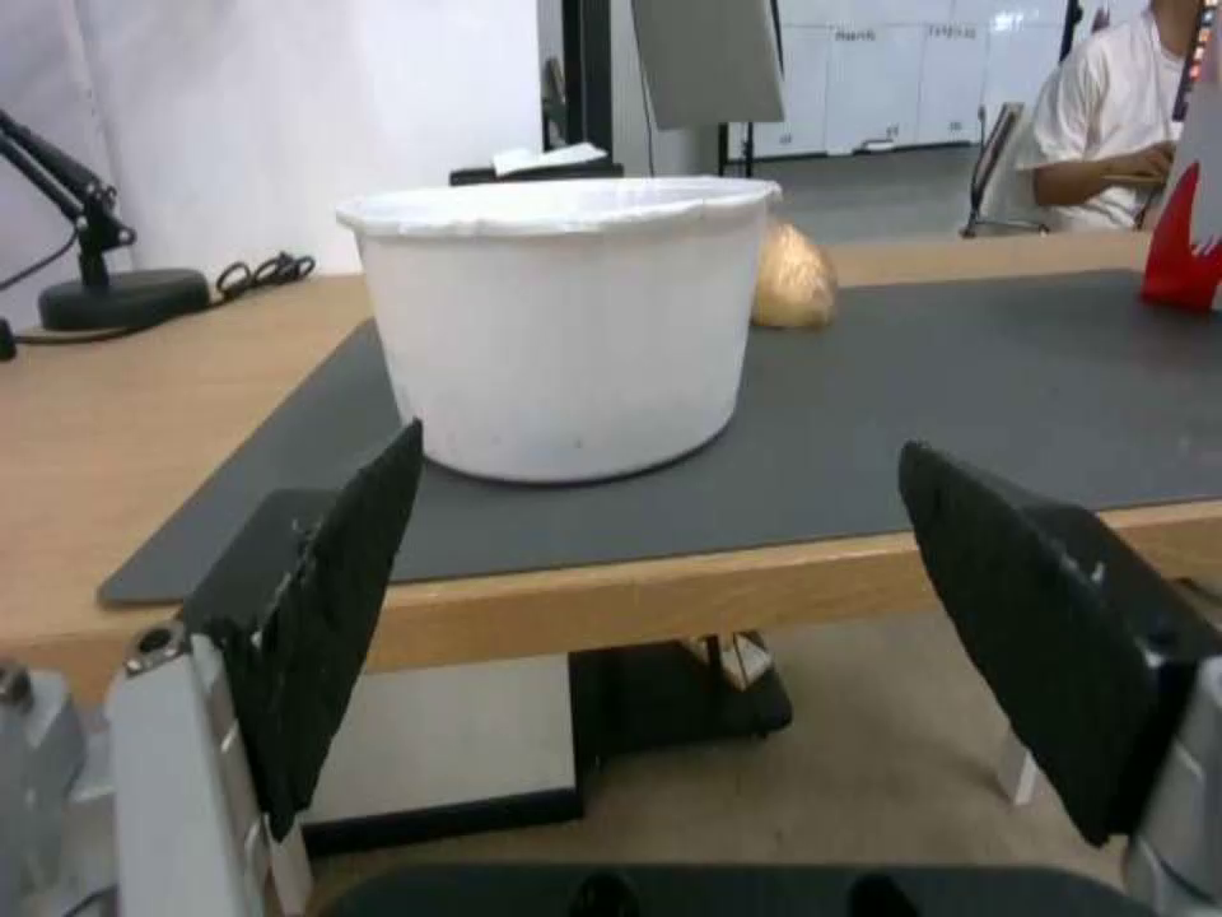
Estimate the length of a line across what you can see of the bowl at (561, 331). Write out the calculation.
True size ≈ 17.8 cm
Edge pixels: (381, 341), (749, 321)
Apparent size = √((749 - 381)² + (341 - 321)²) = 369 px
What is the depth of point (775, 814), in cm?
111.6
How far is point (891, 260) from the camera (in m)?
0.75
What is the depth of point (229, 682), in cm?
7.7
